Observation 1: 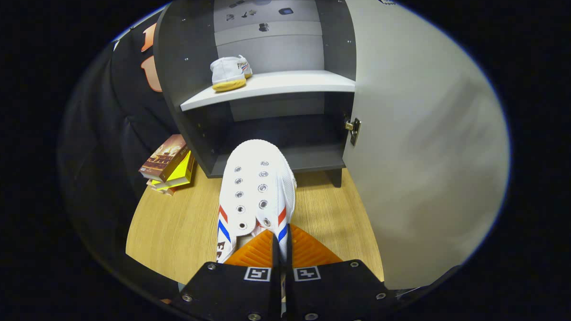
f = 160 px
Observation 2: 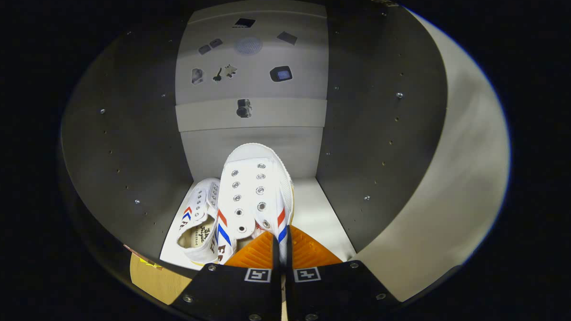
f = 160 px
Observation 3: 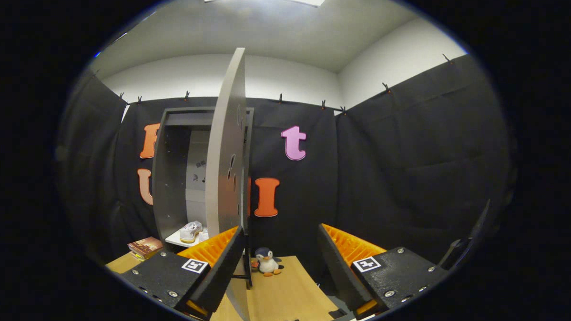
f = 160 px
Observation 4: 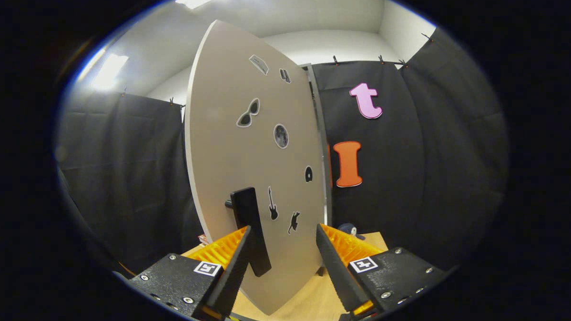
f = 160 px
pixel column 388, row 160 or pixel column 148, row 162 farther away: Pixel column 148, row 162.
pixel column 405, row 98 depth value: 675 millimetres.
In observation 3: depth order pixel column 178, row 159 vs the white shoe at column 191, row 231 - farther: Pixel column 178, row 159.
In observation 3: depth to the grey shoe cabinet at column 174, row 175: 583 millimetres.
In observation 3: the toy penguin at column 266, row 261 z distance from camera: 653 millimetres.
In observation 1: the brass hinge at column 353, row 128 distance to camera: 269 millimetres.
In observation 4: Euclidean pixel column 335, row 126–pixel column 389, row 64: 711 millimetres.
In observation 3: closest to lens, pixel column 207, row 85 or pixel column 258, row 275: Pixel column 258, row 275.
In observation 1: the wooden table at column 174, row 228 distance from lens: 345 millimetres.
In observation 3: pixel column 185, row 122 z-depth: 480 millimetres.
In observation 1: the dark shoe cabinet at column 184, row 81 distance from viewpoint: 233 millimetres.
